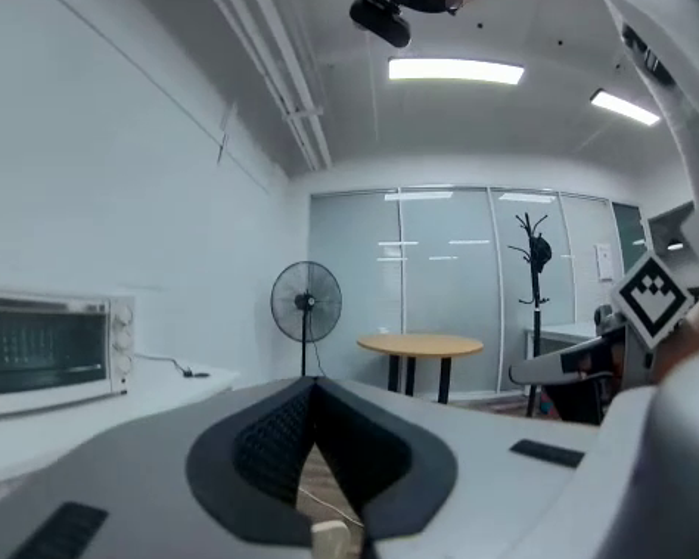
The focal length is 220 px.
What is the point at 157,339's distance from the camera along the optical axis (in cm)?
85.9

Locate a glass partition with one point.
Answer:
[454, 264]

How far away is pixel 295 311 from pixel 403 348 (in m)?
1.083

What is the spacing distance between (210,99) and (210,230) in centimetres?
99.5

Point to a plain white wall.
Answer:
[55, 145]

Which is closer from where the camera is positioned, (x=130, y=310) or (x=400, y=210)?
(x=130, y=310)

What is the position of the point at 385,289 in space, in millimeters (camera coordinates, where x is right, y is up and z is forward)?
(389, -111, 2411)

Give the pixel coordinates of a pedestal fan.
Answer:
[307, 303]

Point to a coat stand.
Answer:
(533,258)

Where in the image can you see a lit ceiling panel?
(457, 73)

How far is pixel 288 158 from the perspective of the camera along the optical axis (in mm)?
2557

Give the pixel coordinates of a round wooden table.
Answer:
[419,344]

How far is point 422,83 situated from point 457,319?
9.915 ft

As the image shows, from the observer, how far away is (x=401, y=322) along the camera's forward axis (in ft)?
7.747

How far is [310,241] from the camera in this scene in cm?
252.7

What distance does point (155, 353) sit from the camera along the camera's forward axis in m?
0.841

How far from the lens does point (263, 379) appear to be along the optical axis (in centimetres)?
198.3

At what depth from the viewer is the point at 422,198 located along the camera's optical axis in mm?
2459

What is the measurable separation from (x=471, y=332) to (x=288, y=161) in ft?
9.640

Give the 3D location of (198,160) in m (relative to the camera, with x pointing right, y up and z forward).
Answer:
(-0.935, 0.769, 1.096)

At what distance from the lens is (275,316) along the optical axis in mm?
1835

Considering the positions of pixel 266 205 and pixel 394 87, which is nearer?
pixel 266 205

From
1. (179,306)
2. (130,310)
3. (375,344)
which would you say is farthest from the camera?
(375,344)
